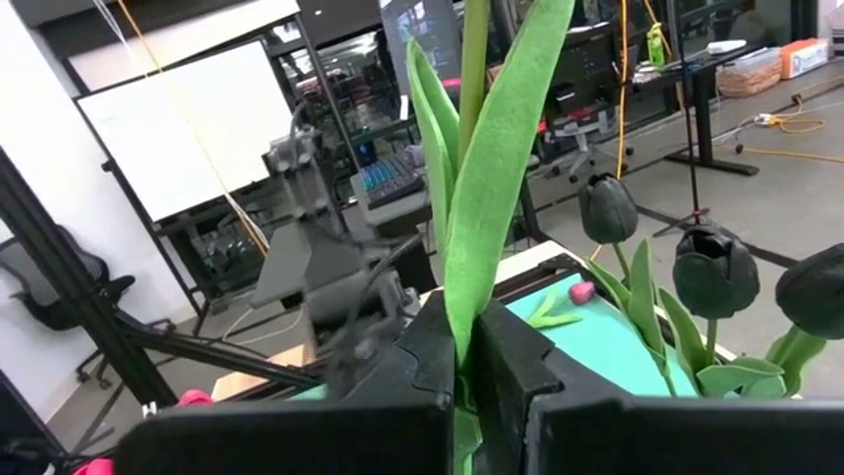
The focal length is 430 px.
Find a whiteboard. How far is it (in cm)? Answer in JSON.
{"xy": [220, 91], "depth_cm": 287.5}
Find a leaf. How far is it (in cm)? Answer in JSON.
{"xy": [722, 380], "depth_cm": 22.2}
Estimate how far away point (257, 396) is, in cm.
74.2
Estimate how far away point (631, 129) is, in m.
3.703
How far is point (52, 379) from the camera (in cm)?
275.9
